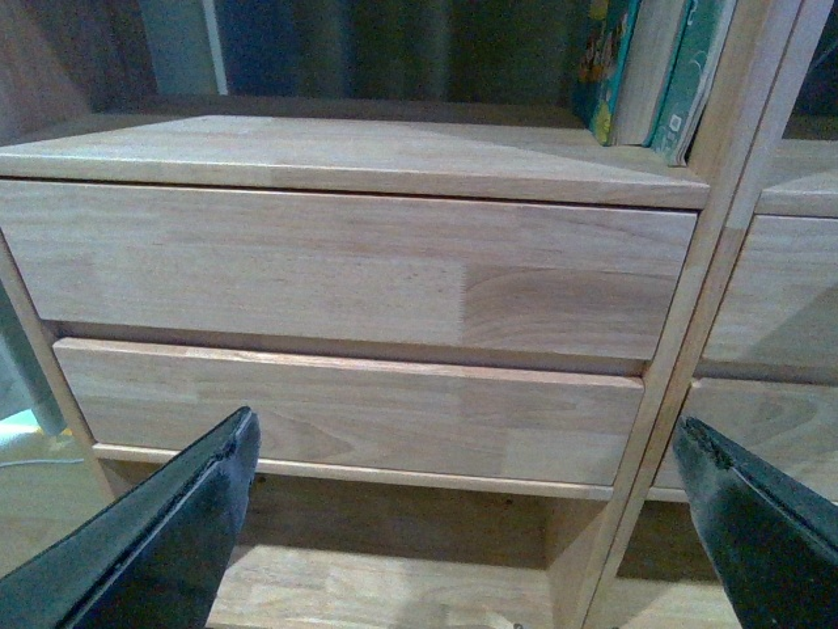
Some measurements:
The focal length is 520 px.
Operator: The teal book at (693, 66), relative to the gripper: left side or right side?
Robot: right
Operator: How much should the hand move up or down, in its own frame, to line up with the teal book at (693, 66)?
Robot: 0.042m up
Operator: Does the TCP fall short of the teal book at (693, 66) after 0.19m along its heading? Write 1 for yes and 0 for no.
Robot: 1
